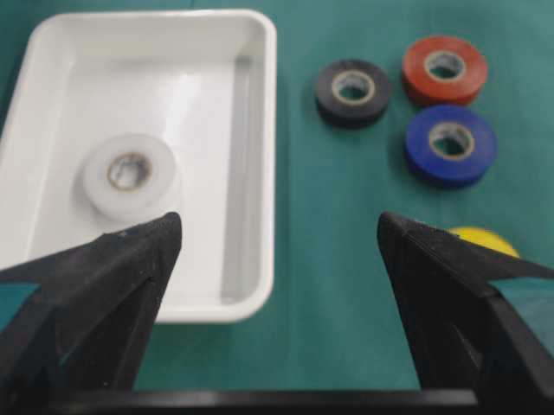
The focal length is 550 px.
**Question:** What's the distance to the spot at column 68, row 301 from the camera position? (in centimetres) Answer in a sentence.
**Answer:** Seen from the camera, the spot at column 68, row 301 lies at a depth of 9.5 centimetres.

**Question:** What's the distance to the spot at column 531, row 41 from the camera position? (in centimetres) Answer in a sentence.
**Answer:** Seen from the camera, the spot at column 531, row 41 lies at a depth of 52.8 centimetres.

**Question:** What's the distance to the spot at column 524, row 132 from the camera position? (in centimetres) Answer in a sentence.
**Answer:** Seen from the camera, the spot at column 524, row 132 lies at a depth of 48.1 centimetres.

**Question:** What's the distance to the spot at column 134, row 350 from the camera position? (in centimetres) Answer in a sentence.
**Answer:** Seen from the camera, the spot at column 134, row 350 lies at a depth of 13.1 centimetres.

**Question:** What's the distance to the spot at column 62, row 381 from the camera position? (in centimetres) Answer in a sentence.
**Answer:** Seen from the camera, the spot at column 62, row 381 lies at a depth of 9.4 centimetres.

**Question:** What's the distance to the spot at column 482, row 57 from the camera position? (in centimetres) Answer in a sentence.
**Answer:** Seen from the camera, the spot at column 482, row 57 lies at a depth of 49.7 centimetres.

